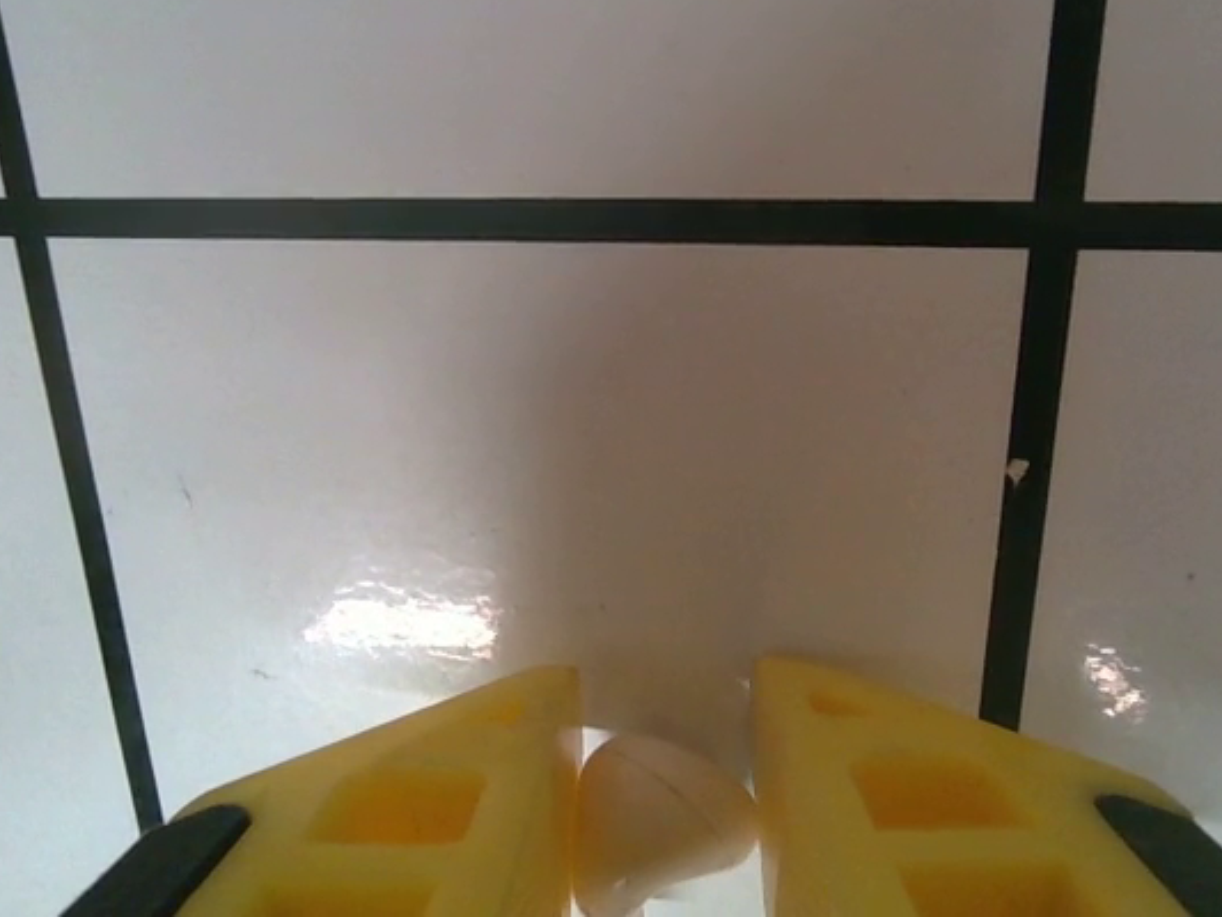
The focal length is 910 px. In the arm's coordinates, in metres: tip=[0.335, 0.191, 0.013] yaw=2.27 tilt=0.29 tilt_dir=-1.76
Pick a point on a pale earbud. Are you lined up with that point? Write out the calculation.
Pale earbud: at (656, 826)
Going straight down, the gripper lands at: (667, 698)
Error right in the image ≈ -0.001 m
Error up in the image ≈ -0.010 m
Image right, in the arm's axes = (cos(yaw), sin(yaw)) = (cos(2.27), sin(2.27)) = (-0.644, 0.765)
Image up, in the arm's axes = (-sin(yaw), cos(yaw)) = (-0.765, -0.644)
Move = error right × image right + error up × image up = -0.001 × (-0.644, 0.765) + (-0.010) × (-0.765, -0.644) = (0.008, 0.006) m
Target = tip + move = (0.335, 0.191) + (0.008, 0.006) = (0.343, 0.197) m
Length of the move = √(0.008² + 0.006²) = 0.010 m
Lined up (within 0.02 m)? 0.010 < 0.02, so yes
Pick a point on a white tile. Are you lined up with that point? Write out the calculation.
White tile: at (553, 436)
Going straight down, the gripper lands at: (667, 698)
Error right in the image ≈ -0.011 m
Error up in the image ≈ 0.029 m
Image right, in the arm's axes = (cos(yaw), sin(yaw)) = (cos(2.27), sin(2.27)) = (-0.644, 0.765)
Image up, in the arm's axes = (-sin(yaw), cos(yaw)) = (-0.765, -0.644)
Move = error right × image right + error up × image up = -0.011 × (-0.644, 0.765) + 0.029 × (-0.765, -0.644) = (-0.015, -0.027) m
Target = tip + move = (0.335, 0.191) + (-0.015, -0.027) = (0.320, 0.164) m
Length of the move = √((-0.015)² + (-0.027)²) = 0.031 m
Lined up (within 0.02 m)? 0.031 ≥ 0.02, so no
